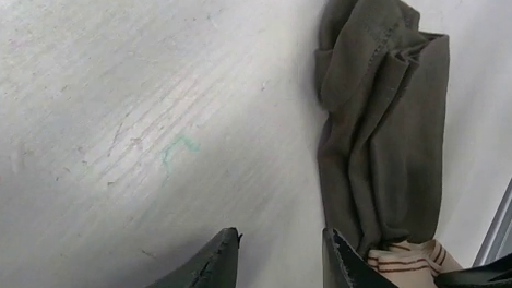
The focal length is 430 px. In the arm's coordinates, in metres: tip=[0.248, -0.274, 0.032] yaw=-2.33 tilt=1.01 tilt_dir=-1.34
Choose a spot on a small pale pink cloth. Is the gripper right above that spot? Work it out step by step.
Small pale pink cloth: pixel (411, 265)
Where the gripper would land: (238, 223)
Offset right in the image ≈ 0.095 m
Offset up in the image ≈ -0.031 m
Image right, in the arm's axes = (cos(yaw), sin(yaw)) = (cos(-2.33), sin(-2.33)) = (-0.688, -0.725)
Image up, in the arm's axes = (-sin(yaw), cos(yaw)) = (0.725, -0.688)
Move = offset right × image right + offset up × image up = 0.095 × (-0.688, -0.725) + (-0.031) × (0.725, -0.688) = (-0.088, -0.048) m
Goal = tip + move = (0.248, -0.274) + (-0.088, -0.048) = (0.160, -0.322) m
Distance to move = √((-0.088)² + (-0.048)²) = 0.100 m
Lined up (within 0.02 m)? 0.100 ≥ 0.02, so no
